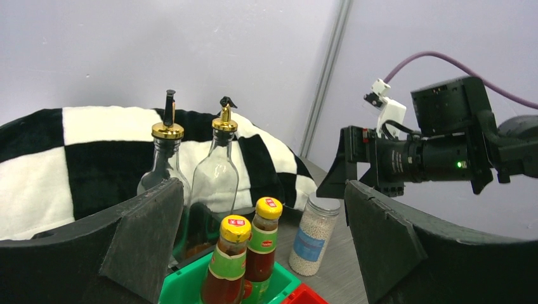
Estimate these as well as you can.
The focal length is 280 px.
How far must the arm move sideways so the gripper is aligned with the jar @ (321,208) in centimetres? Reply in plain English.
Close to 8.9 centimetres right.

Tool tip moves 7 centimetres along its heading. Still short of the jar @ (321,208) afterwards? True or false?
true

